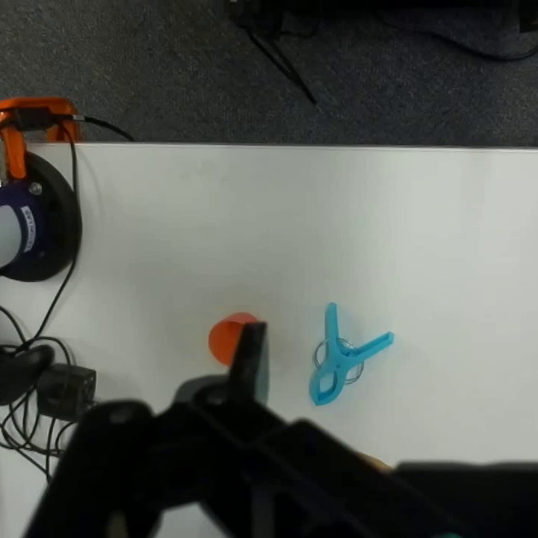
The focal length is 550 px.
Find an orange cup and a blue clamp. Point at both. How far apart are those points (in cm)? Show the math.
Orange cup: at (226, 331), depth ≈ 60.9 cm
Blue clamp: at (346, 357), depth ≈ 61.3 cm
Difference in the image plane ≈ 13.6 cm
Depth difference = 61.3 − 60.9 = 0.4 cm
Distance = √(difference in the image plane² + depth difference²) = √(13.6² + 0.4²) = 13.6 cm
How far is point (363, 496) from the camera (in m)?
0.081
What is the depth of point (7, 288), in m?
0.690
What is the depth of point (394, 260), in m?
0.589
